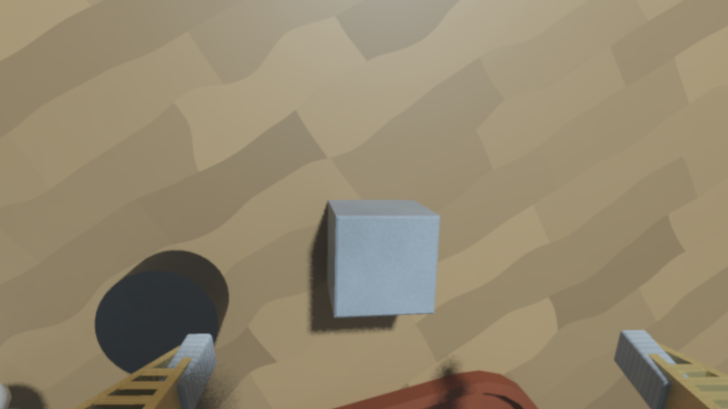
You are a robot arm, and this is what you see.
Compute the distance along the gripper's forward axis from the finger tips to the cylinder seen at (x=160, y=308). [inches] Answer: 1.4
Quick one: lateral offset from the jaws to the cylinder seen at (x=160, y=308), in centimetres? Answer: left: 8.6
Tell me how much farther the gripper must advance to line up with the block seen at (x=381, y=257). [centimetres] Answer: 4.1
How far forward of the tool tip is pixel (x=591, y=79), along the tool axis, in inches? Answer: 4.2
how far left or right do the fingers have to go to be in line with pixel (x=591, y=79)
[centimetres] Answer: right: 8.5
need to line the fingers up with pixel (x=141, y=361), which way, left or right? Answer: left
